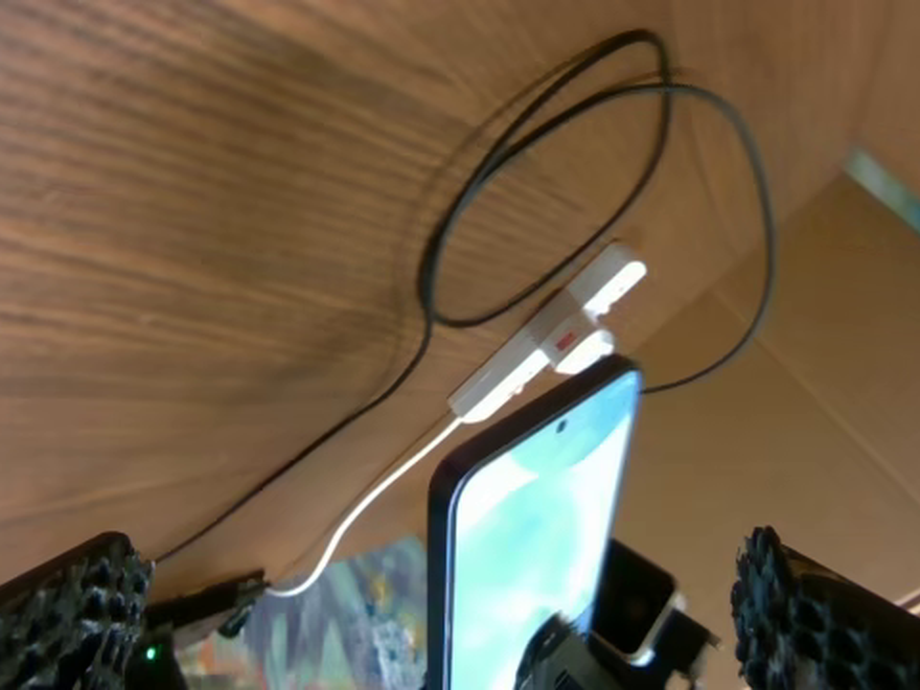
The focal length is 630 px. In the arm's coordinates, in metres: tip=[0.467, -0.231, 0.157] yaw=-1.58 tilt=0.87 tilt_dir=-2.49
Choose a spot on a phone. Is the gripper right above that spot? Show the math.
Phone: pixel (526, 482)
Going straight down, the gripper lands at: (69, 8)
Gap right in the picture ≈ 0.031 m
Gap up in the picture ≈ -0.050 m
Picture right, in the arm's axes = (cos(yaw), sin(yaw)) = (cos(-1.58), sin(-1.58)) = (-0.009, -1.000)
Picture up, in the arm's axes = (-sin(yaw), cos(yaw)) = (1.000, -0.009)
Move = gap right × picture right + gap up × picture up = 0.031 × (-0.009, -1.000) + (-0.050) × (1.000, -0.009) = (-0.050, -0.031) m
New position = tip + move = (0.467, -0.231) + (-0.050, -0.031) = (0.417, -0.262) m
Length of the move = √((-0.050)² + (-0.031)²) = 0.059 m
Lined up (within 0.02 m)? 0.059 ≥ 0.02, so no
